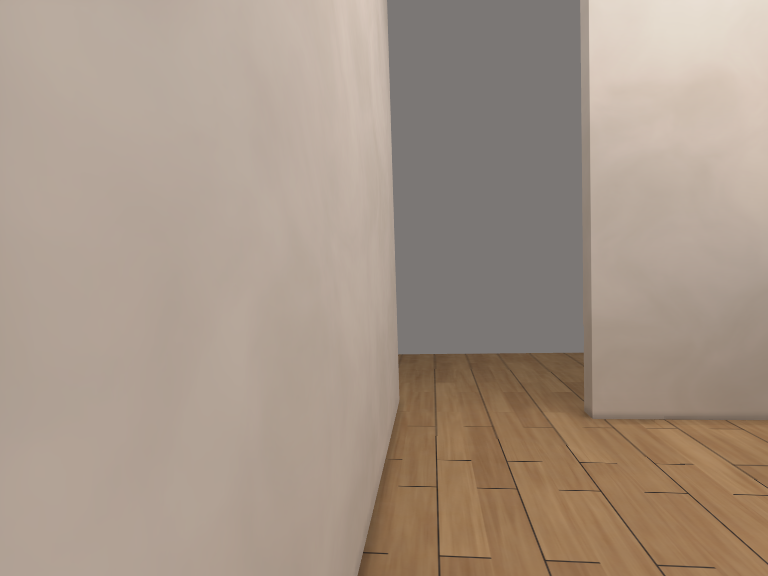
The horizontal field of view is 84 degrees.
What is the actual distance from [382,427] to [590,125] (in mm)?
1474

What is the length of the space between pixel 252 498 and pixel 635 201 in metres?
1.876

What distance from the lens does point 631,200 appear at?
5.816 feet

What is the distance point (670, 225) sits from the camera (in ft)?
5.778

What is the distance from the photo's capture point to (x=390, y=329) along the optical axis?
5.962 feet

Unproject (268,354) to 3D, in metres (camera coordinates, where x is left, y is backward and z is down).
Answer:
(0.127, -0.471, 0.073)

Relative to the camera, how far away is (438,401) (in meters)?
2.142

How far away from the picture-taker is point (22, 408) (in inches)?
7.43

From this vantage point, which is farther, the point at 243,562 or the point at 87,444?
the point at 243,562

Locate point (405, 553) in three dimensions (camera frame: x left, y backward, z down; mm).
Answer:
(-51, -1014, 631)

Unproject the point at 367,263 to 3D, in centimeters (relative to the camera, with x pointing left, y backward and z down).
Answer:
(4.7, -121.5, -7.0)

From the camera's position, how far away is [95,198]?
23.3cm

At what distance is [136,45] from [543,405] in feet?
6.919

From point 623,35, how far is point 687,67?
28.5 centimetres

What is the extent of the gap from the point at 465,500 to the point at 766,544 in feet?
2.306

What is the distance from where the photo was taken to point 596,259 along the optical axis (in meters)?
1.800

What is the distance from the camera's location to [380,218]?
156.2 cm

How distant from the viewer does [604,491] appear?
4.128ft

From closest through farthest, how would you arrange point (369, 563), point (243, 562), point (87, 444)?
point (87, 444) → point (243, 562) → point (369, 563)

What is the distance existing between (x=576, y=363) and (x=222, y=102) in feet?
9.593

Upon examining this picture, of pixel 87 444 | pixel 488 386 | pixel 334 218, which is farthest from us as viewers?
pixel 488 386

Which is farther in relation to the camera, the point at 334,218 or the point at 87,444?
the point at 334,218

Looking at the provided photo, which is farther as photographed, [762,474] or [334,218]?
[762,474]
